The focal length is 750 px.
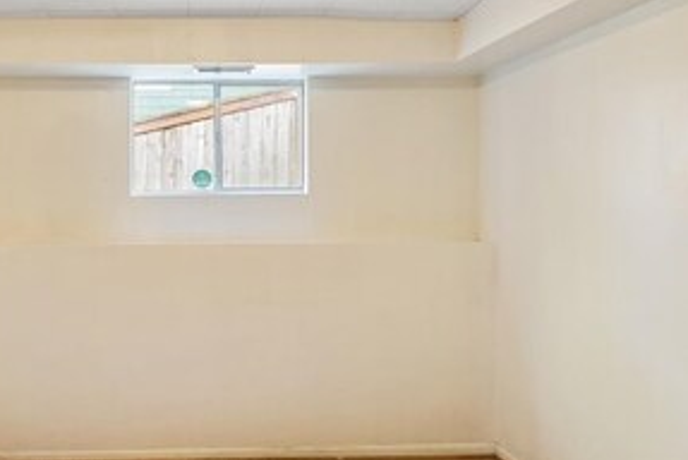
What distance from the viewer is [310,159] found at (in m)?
4.51

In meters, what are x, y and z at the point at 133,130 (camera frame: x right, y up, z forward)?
(-1.26, 0.59, 4.32)

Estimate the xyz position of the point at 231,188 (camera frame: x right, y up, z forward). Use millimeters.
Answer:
(-696, 254, 4511)

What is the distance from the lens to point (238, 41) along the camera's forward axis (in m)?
3.96

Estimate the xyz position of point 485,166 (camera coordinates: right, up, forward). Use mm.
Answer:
(794, 366, 4652)

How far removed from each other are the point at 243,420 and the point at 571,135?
2258mm

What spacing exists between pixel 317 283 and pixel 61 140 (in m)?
1.71

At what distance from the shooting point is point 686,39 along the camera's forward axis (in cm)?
296

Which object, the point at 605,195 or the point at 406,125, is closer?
the point at 605,195

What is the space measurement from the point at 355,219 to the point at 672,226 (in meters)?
1.91

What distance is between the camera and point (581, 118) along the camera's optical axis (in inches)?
143

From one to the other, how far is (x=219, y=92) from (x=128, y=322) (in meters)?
1.49

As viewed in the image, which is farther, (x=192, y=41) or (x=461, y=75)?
(x=461, y=75)

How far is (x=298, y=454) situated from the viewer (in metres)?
4.26

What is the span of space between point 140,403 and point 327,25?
7.62 ft

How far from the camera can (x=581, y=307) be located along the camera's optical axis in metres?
3.63

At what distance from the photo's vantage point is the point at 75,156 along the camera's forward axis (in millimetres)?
4184

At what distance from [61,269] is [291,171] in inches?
59.2

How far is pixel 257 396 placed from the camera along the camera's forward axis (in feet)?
13.9

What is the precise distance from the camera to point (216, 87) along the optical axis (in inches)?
177
